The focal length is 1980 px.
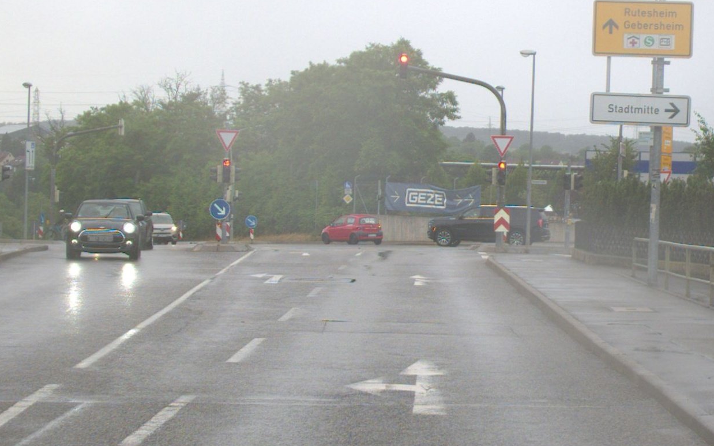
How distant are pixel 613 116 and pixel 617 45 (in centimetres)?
114

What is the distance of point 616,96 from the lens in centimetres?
3150

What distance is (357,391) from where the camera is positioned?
1485cm

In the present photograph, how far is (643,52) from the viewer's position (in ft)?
103

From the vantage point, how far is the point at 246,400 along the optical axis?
1416 centimetres

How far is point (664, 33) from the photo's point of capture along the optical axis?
103 feet

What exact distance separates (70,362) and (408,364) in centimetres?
292

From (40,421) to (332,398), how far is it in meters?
2.36

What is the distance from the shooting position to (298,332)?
2091 centimetres

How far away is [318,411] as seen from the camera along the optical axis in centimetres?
1365

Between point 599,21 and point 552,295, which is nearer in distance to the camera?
point 552,295

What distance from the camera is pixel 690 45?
103ft

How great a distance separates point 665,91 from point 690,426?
19203mm

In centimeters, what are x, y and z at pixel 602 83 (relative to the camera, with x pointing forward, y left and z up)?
(3154, -393, 222)

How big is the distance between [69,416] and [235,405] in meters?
1.20

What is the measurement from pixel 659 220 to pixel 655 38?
386 inches

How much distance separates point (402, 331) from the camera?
21.3 meters

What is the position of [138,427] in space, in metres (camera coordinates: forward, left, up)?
(12.47, 1.37, -1.28)

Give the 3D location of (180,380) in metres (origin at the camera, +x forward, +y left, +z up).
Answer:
(15.60, 1.39, -1.23)
